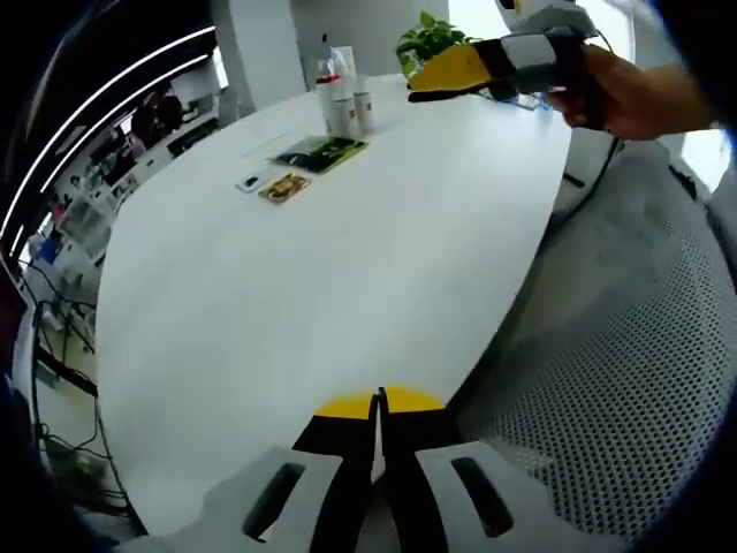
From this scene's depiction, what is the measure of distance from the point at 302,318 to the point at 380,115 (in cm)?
52.2

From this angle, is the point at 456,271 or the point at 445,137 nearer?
the point at 456,271

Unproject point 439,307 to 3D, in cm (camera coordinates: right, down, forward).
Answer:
(5.1, 2.3, 18.3)

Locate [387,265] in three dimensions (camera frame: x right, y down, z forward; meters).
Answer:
(0.013, -0.010, 0.212)

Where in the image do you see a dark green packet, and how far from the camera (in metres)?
(320, 152), 0.367 metres

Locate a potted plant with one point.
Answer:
(433,35)

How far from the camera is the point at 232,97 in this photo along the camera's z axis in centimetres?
134.3

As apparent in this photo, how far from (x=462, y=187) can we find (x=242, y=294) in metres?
0.278

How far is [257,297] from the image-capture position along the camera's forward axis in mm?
205

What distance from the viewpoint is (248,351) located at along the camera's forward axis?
0.567 feet

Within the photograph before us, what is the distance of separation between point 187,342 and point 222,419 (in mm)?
90

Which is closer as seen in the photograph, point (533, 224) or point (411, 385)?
point (411, 385)

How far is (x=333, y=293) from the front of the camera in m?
0.200

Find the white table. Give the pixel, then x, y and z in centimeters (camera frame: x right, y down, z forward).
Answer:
(301, 300), at (-6.0, 2.0, 19.9)

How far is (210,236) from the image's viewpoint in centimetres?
27.3

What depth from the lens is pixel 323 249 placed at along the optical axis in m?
0.232

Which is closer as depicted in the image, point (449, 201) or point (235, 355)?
point (235, 355)

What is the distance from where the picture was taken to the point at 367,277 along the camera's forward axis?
8.13 inches

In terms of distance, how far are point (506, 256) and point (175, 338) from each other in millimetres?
338

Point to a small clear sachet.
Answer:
(248, 181)

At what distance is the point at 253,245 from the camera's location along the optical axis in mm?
248

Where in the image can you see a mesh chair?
(609, 379)

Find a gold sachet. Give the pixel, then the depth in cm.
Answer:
[286, 188], 31.4 cm
